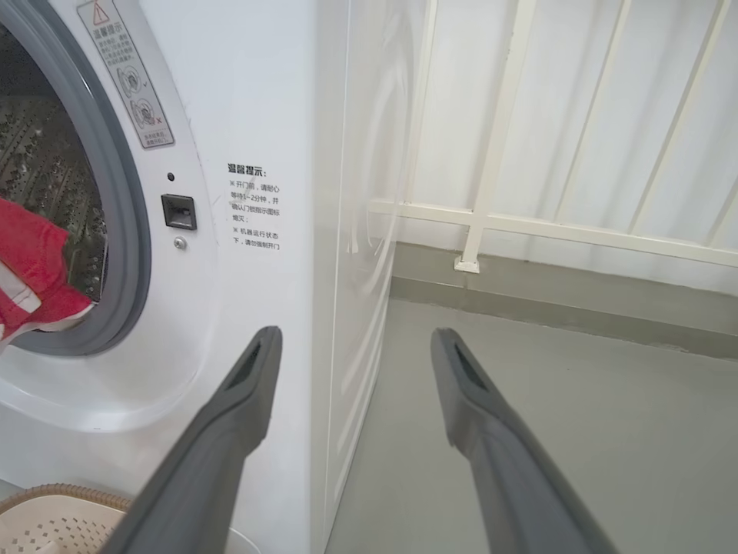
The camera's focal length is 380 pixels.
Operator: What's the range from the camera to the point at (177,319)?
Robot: 10.8 inches.
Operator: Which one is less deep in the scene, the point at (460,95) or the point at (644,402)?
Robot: The point at (644,402).
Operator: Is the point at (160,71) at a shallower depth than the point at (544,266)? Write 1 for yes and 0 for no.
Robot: 1
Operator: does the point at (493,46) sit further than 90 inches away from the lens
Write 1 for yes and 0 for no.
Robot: 0
